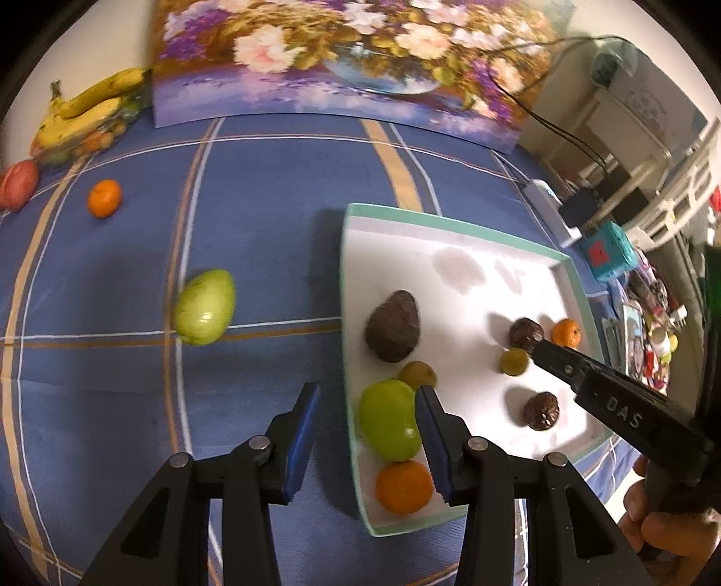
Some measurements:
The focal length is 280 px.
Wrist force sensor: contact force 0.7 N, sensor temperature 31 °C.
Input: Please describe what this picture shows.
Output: The picture shows a black gripper above a table with a blue lined cloth, on which there is a white tray holding several fruit-like objects, with other fruit lying outside the tray and a floral picture behind.
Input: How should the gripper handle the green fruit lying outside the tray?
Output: It should be grasped gently around its sides, with only light pressure, to avoid bruising it.
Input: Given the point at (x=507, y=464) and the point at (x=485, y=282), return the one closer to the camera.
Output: point at (x=507, y=464)
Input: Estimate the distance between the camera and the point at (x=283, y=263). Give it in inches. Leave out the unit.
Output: 7.9
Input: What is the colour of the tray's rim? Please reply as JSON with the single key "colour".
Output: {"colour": "green"}
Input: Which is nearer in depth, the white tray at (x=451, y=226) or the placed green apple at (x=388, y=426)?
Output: placed green apple
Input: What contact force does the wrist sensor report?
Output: 0.7 N
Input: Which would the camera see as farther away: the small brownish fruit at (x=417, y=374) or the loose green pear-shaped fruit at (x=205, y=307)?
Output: small brownish fruit
